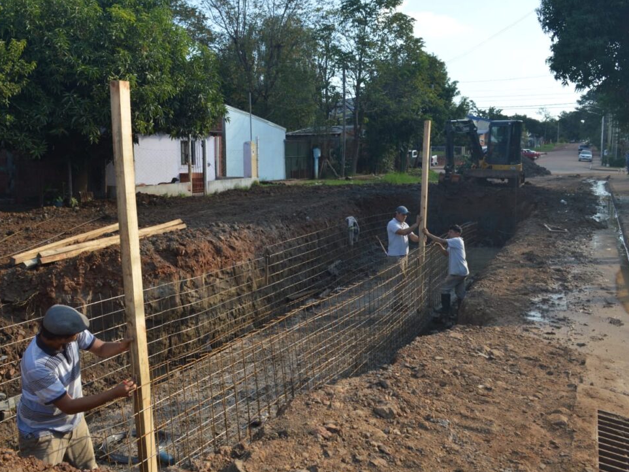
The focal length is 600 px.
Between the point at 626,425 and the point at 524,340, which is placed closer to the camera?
the point at 626,425

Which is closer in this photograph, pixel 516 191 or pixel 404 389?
pixel 404 389

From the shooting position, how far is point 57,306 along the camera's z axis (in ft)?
11.1

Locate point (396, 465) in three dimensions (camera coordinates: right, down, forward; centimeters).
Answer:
(51, 144, 380)

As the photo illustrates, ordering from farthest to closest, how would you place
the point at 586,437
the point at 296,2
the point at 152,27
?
1. the point at 296,2
2. the point at 152,27
3. the point at 586,437

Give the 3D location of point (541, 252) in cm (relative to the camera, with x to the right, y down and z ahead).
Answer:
(427, 31, 1139)

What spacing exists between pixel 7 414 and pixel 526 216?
15.5 meters

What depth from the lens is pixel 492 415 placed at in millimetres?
4548

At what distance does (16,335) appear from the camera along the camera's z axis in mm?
6574

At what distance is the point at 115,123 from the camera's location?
10.7 feet

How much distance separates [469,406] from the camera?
4.68 meters

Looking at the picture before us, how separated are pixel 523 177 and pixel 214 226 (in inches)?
583

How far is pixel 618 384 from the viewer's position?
18.2 feet

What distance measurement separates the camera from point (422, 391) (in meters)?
4.92

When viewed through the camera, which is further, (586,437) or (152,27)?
(152,27)

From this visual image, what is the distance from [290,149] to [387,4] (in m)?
7.74

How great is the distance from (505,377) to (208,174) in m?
17.7

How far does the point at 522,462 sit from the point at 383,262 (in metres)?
9.88

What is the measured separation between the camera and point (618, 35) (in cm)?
1917

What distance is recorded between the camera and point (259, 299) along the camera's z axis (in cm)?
970

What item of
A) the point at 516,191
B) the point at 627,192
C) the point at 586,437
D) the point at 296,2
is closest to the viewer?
the point at 586,437

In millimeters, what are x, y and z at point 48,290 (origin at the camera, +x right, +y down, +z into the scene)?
(-3146, 645, 7036)

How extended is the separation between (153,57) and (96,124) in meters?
1.96
